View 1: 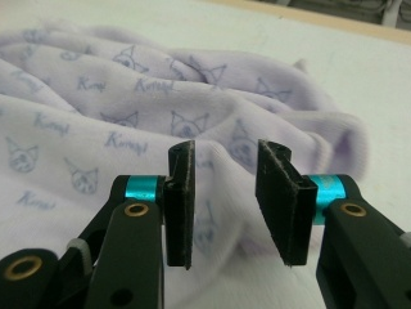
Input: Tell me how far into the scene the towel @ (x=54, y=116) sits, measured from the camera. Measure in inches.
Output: 7.0
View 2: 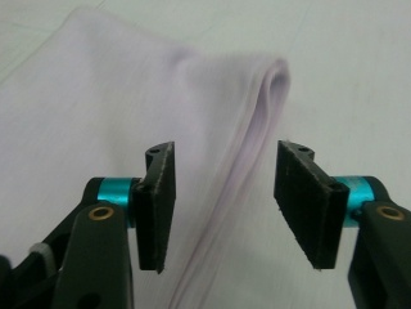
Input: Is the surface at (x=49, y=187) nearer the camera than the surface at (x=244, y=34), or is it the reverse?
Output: surface at (x=49, y=187)
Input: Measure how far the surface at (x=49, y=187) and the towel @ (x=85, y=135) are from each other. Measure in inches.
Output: 1.7
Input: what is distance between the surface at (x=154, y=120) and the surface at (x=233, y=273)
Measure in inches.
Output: 4.5
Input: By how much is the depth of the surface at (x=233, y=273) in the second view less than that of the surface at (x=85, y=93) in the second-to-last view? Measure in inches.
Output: 2.6
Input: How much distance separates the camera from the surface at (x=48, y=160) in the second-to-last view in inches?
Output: 7.0
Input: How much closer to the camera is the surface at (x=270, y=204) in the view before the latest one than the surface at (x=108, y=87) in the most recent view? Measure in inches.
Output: 5.1
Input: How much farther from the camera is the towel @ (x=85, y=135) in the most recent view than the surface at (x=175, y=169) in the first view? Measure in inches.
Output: 4.5
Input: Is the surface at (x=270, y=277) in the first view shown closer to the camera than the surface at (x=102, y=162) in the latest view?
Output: Yes.
